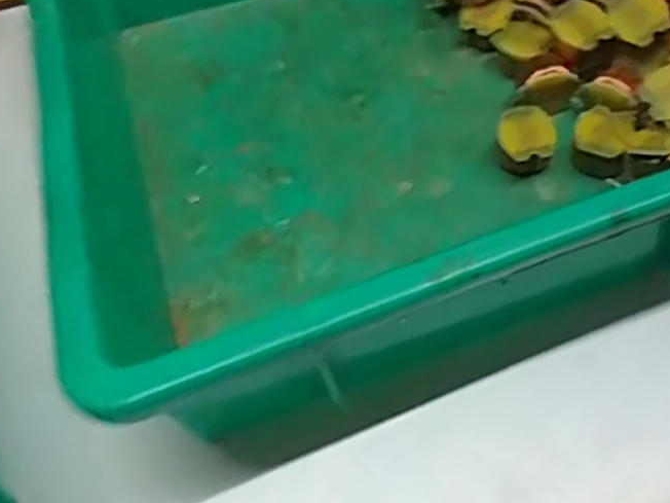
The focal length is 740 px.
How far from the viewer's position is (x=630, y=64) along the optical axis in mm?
347

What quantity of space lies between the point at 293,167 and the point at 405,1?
0.136m

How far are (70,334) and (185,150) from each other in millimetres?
159

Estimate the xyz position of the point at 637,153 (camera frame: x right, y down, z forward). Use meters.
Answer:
(0.125, -0.040, 0.286)

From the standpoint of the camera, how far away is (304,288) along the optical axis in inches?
12.93

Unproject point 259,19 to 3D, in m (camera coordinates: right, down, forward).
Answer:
(-0.041, -0.133, 0.432)

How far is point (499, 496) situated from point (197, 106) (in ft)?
0.813

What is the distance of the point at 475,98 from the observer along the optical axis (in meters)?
0.376

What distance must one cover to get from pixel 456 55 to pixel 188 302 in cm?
19.3

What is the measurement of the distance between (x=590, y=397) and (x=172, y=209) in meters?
0.207

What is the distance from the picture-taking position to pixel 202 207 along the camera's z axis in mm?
363

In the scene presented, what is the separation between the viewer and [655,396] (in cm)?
27.5

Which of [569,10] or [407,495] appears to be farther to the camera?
[569,10]

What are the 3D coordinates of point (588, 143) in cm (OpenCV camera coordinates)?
(11.5, -4.9, 31.9)

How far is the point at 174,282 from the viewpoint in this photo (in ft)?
1.110

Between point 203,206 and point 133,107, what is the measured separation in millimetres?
81

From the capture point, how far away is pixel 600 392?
0.278 m

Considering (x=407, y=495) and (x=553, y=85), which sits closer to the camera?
(x=407, y=495)

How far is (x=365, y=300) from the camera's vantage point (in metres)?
0.233

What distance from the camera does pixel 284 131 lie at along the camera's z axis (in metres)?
0.384
